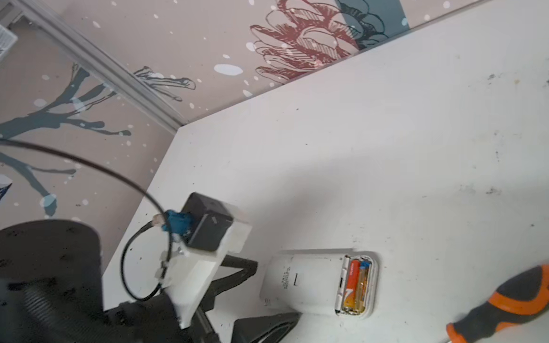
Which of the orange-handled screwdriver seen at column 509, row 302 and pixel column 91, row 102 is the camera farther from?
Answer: pixel column 91, row 102
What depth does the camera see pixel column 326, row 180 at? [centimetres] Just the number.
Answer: 38.6
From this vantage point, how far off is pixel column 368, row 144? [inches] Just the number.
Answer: 14.5
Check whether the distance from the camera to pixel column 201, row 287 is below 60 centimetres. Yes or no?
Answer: yes
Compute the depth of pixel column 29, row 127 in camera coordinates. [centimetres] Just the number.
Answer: 71.8
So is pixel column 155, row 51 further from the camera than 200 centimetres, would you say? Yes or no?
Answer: no
